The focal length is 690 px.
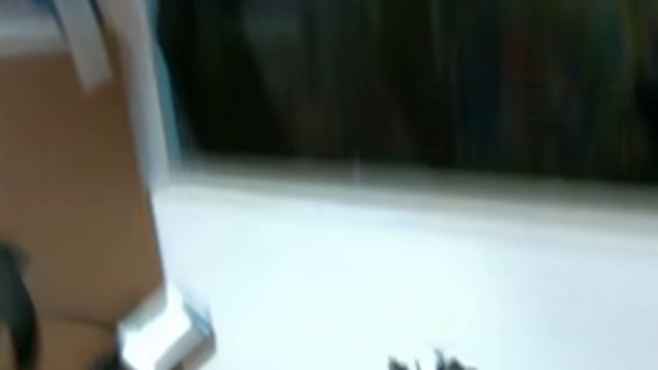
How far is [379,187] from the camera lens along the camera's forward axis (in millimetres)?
835

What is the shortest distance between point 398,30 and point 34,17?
0.525 meters

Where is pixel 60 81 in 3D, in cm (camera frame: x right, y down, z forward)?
(-37.0, -14.5, 101.5)

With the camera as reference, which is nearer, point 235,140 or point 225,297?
point 235,140

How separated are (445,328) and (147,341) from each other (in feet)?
1.711

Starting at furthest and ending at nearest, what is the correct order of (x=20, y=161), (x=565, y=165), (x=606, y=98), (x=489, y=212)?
(x=20, y=161) > (x=489, y=212) > (x=565, y=165) > (x=606, y=98)

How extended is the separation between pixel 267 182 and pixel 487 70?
36.9 cm

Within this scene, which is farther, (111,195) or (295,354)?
(111,195)

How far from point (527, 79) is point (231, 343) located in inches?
25.37

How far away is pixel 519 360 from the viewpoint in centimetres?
73.8

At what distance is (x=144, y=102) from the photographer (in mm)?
1080

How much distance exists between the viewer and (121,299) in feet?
3.590

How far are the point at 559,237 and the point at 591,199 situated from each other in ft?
0.163

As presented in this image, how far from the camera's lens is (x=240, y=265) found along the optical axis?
1.029 metres

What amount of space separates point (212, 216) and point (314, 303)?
8.37 inches

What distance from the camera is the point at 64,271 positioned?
3.391 ft

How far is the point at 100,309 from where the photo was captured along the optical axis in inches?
42.20

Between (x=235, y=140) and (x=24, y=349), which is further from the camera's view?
(x=235, y=140)

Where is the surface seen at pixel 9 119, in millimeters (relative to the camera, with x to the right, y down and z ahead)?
(-418, -87, 970)

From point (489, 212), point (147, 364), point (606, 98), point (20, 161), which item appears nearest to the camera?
point (147, 364)

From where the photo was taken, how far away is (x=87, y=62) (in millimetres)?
1040

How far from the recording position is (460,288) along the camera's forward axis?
0.773 metres

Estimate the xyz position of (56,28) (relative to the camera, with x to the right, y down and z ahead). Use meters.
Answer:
(-0.373, -0.217, 1.008)
